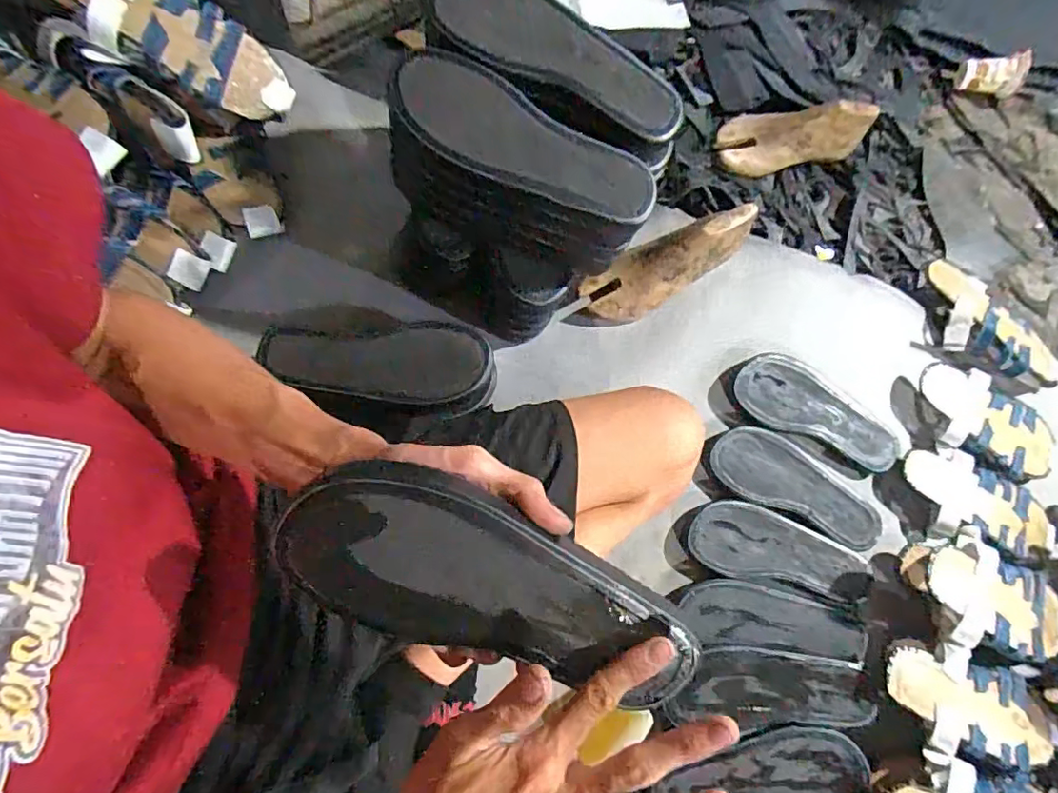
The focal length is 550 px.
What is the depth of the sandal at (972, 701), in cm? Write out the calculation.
Edge pixels: (885, 679), (1057, 736)
Physical size ≈ 20.8 cm
Apparent size = √((1057 - 885)² + (736 - 679)²) = 181 px
Depth = focal length × physical size / apparent size = 550 × 20.8 / 181 = 63.2 cm
